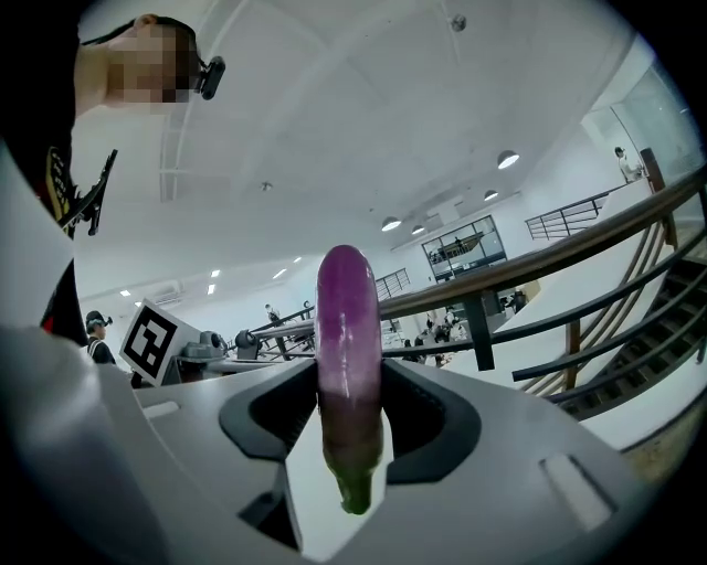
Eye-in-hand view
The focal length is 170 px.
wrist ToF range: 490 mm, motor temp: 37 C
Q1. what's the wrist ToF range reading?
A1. The wrist ToF reads 490 mm.

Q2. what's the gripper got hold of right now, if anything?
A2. a purple eggplant

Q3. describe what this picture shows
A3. A fisheye view of black gripper jaws holding a purple eggplant in a big white indoor space with curved railings, stairs, hanging lights and several people around, one close by with a blurred face.

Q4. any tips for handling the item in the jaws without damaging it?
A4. grip gently, avoid bruising the skin

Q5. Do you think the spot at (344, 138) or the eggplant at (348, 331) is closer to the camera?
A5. The eggplant at (348, 331).

